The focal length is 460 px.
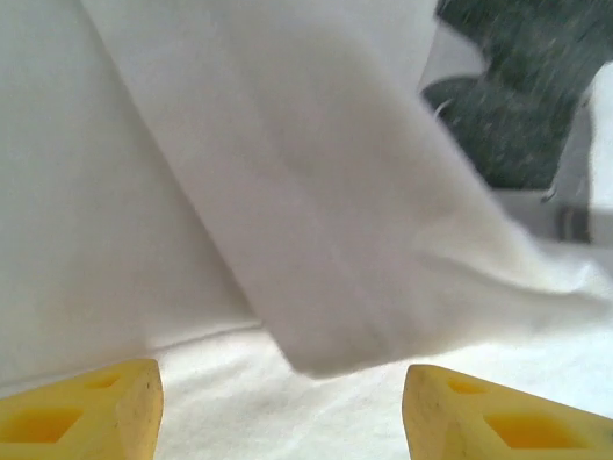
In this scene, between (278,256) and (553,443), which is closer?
(553,443)

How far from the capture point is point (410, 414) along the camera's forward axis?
0.304 ft

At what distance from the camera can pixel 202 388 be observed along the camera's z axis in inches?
4.56

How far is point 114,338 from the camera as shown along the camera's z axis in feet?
0.356

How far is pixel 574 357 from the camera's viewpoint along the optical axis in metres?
0.133

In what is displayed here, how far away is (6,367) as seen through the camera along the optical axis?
105mm

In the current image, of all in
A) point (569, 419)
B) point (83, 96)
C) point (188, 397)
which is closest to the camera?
point (569, 419)

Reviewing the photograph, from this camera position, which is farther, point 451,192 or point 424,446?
point 451,192

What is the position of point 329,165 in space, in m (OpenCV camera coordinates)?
(0.005, -0.015, 0.106)

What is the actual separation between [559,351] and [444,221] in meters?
0.055

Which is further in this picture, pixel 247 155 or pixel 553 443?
pixel 247 155

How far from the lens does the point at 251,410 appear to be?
120 millimetres

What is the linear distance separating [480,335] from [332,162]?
5.8cm

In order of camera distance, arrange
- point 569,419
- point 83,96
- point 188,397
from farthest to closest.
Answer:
1. point 188,397
2. point 83,96
3. point 569,419

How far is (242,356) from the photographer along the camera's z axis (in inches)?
4.55

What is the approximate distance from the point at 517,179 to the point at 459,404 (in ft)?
0.214

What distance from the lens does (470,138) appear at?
0.366 feet

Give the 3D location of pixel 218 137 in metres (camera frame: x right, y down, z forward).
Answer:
(-0.020, -0.021, 0.100)

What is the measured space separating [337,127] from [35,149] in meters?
0.066

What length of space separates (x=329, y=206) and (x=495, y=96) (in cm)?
4.8

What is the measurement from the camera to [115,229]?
4.01 inches

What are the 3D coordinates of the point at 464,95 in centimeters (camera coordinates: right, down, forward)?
(3.7, -3.2, 10.9)

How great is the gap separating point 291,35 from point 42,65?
0.053m
